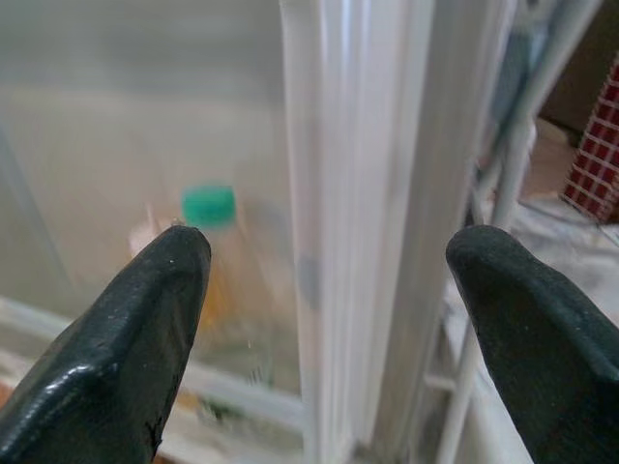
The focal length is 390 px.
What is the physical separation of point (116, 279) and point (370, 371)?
185 mm

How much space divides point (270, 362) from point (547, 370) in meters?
0.23

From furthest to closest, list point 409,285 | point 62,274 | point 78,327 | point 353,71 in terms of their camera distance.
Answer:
point 62,274
point 409,285
point 353,71
point 78,327

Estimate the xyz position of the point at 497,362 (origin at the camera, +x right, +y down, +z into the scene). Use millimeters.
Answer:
(41, 28, 81)

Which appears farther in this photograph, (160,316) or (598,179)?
(598,179)

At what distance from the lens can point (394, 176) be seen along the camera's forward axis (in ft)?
0.52

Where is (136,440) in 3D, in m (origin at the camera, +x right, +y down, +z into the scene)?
(-0.028, 0.034, 0.063)

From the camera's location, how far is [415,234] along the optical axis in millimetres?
188

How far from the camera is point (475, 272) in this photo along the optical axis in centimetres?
8.8

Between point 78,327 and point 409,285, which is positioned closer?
point 78,327

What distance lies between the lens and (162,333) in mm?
68

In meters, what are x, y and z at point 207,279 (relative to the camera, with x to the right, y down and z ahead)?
(-0.025, 0.012, 0.095)

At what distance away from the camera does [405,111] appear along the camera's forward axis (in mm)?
144

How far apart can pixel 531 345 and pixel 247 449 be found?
262 mm

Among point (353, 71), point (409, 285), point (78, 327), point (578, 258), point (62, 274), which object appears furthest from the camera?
point (578, 258)

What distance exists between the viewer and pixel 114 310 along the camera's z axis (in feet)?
0.20

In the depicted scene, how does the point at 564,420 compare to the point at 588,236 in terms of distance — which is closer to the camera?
the point at 564,420

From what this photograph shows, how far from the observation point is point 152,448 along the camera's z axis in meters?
0.07

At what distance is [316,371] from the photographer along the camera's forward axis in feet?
0.65

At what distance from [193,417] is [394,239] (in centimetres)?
21.5

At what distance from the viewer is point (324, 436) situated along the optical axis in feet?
0.75

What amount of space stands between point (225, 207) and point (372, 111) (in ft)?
0.34

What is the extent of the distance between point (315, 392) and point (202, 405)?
0.368ft
